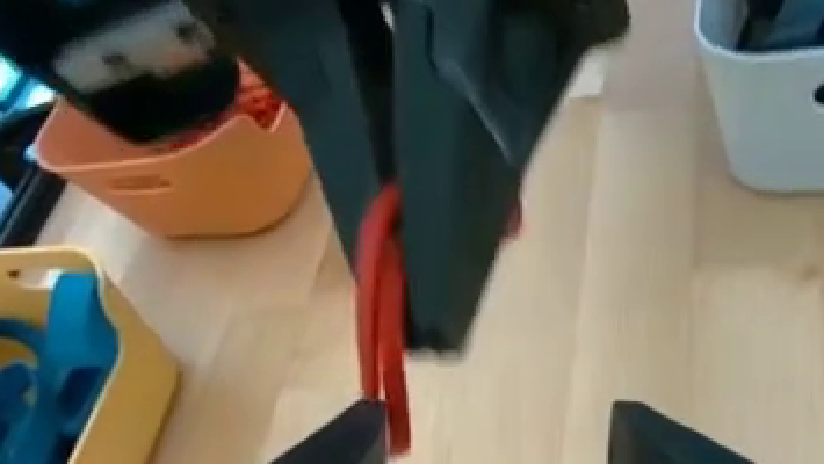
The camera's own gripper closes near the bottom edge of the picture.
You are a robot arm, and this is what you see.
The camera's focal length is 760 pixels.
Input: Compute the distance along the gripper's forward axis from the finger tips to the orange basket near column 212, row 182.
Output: around 28.8 centimetres
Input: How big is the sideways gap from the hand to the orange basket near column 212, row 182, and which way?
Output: left 12.1 centimetres
